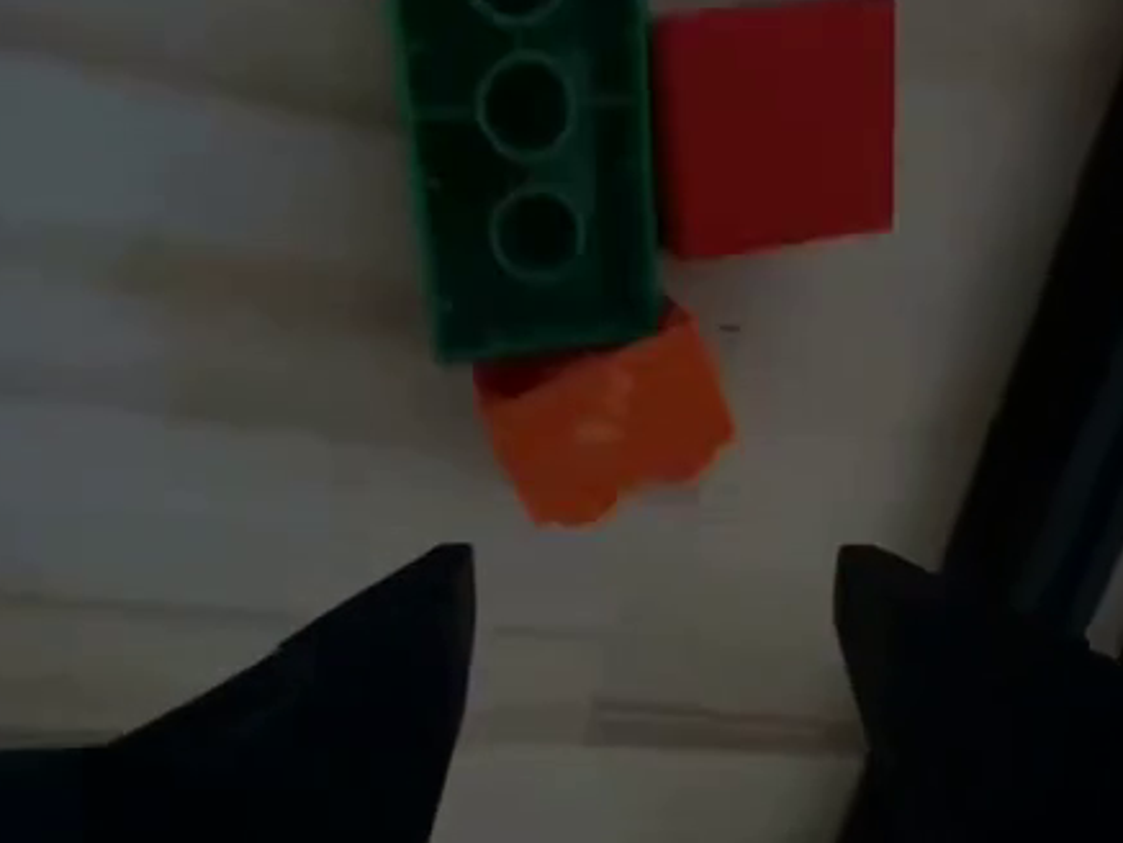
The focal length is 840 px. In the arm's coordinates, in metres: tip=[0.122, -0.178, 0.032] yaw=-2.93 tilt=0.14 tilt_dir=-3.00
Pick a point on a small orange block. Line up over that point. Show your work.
Small orange block: at (607, 420)
Going straight down, the gripper lands at: (608, 445)
Error right in the image ≈ -0.006 m
Error up in the image ≈ 0.017 m
Image right, in the arm's axes = (cos(yaw), sin(yaw)) = (cos(-2.93), sin(-2.93)) = (-0.978, -0.210)
Image up, in the arm's axes = (-sin(yaw), cos(yaw)) = (0.210, -0.978)
Move = error right · image right + error up · image up = -0.006 · (-0.978, -0.210) + 0.017 · (0.210, -0.978) = (0.009, -0.015) m
Target = tip + move = (0.122, -0.178) + (0.009, -0.015) = (0.131, -0.193) m
Distance to move = √(0.009² + (-0.015)²) = 0.017 m
Lined up before moving (within 0.02 m)? 0.017 < 0.02, so yes
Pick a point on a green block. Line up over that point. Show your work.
Green block: at (520, 34)
Going straight down, the gripper lands at: (608, 445)
Error right in the image ≈ -0.017 m
Error up in the image ≈ 0.066 m
Image right, in the arm's axes = (cos(yaw), sin(yaw)) = (cos(-2.93), sin(-2.93)) = (-0.978, -0.210)
Image up, in the arm's axes = (-sin(yaw), cos(yaw)) = (0.210, -0.978)
Move = error right · image right + error up · image up = -0.017 · (-0.978, -0.210) + 0.066 · (0.210, -0.978) = (0.030, -0.061) m
Target = tip + move = (0.122, -0.178) + (0.030, -0.061) = (0.152, -0.239) m
Distance to move = √(0.030² + (-0.061)²) = 0.068 m
Lined up before moving (within 0.02 m)? 0.068 ≥ 0.02, so no
